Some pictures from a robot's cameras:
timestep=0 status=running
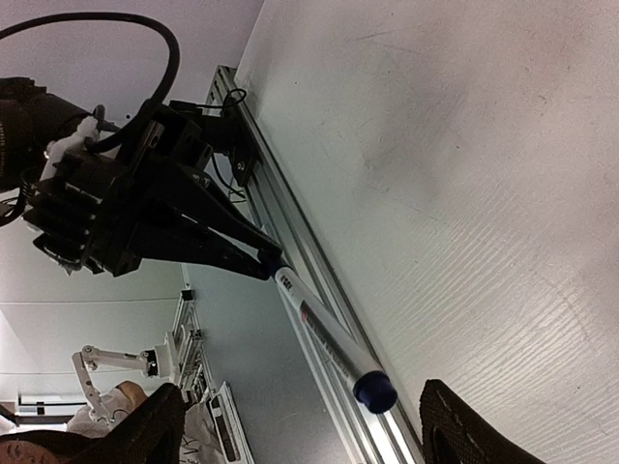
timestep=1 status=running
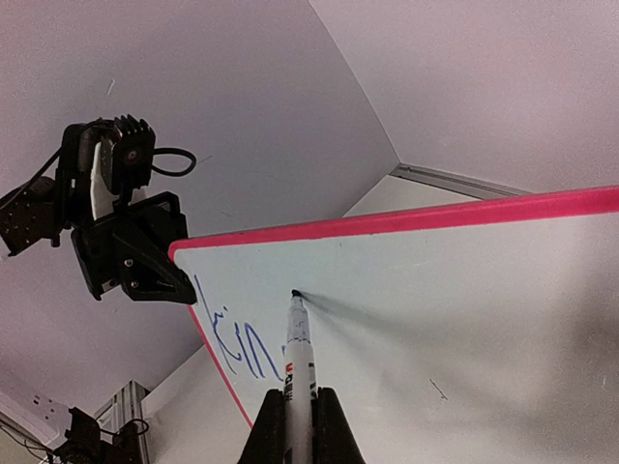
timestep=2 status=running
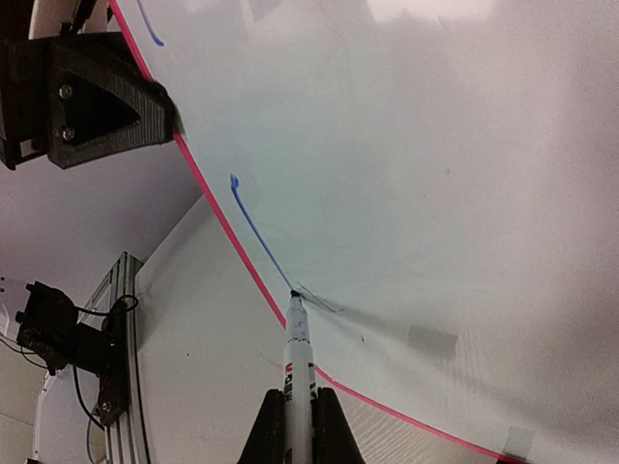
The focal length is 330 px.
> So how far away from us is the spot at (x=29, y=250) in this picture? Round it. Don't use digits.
Forty-five centimetres.
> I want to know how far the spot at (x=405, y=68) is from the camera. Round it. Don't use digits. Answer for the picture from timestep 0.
Twenty-six centimetres.
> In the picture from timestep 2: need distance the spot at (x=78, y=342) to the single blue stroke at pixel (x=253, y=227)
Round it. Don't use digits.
Thirty-eight centimetres.
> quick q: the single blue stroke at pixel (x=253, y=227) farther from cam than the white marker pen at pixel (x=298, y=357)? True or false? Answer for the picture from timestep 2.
True.
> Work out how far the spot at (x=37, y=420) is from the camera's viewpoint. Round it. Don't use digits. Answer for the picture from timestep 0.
Two hundred thirty-two centimetres.
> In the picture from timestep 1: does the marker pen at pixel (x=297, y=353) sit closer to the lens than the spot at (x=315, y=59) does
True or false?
True.
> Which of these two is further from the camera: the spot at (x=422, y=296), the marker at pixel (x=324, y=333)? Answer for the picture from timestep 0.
The spot at (x=422, y=296).
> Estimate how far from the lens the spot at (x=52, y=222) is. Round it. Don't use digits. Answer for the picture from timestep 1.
Twenty-six centimetres.
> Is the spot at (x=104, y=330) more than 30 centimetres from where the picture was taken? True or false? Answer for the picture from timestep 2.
True.
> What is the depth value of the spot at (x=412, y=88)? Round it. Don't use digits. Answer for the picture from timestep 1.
Fifty-two centimetres.
